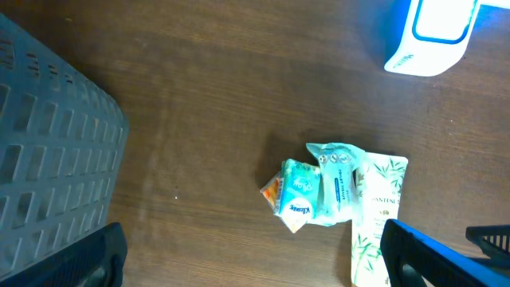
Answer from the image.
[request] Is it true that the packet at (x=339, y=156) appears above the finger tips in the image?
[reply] Yes.
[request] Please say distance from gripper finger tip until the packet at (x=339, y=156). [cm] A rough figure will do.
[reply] Roughly 28 centimetres.
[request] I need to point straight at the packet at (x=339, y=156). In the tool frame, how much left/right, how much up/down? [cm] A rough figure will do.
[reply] In the tool frame, pointing the fingers straight at the packet at (x=339, y=156) calls for a shift of 11 centimetres right and 10 centimetres down.
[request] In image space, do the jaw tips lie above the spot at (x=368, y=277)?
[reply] Yes.
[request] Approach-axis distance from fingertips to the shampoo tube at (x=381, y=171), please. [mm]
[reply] Something like 246 millimetres.
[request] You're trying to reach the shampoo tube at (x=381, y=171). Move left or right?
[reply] From what I can see, right.
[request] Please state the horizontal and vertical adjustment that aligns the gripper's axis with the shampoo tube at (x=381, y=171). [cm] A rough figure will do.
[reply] Move the gripper 18 centimetres right and 13 centimetres down.
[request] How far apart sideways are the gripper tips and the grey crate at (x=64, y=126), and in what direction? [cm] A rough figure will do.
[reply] 17 centimetres left.
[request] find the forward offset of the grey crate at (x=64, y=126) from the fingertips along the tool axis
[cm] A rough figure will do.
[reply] 14 centimetres forward.
